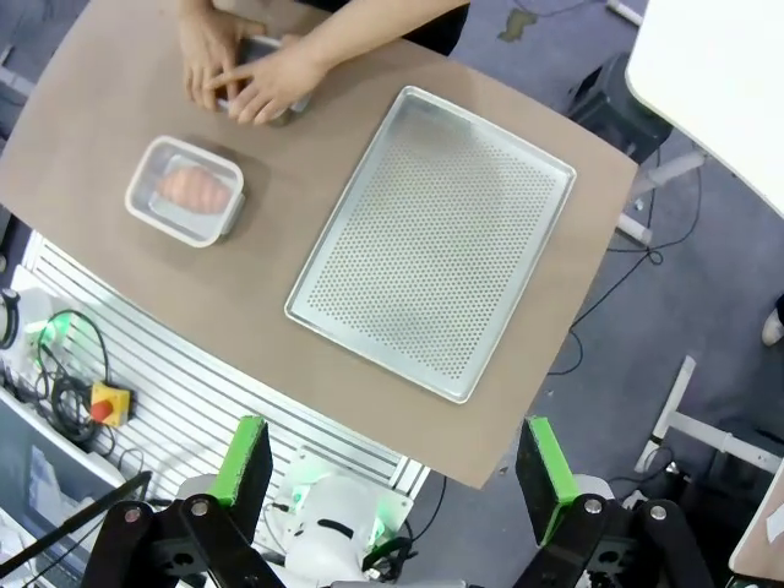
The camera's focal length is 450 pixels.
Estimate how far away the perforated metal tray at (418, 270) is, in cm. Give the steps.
Real size ~ 40.9 cm
Opposite edges: (371, 360), (494, 125)
Apparent size = sqrt((494 - 371)**2 + (360 - 125)**2) = 265 px
Depth = focal length * real size / apparent size = 450 * 40.9 / 265 = 69.5 cm
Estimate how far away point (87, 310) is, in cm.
80.2
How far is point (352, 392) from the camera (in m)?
0.660
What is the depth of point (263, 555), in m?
0.795
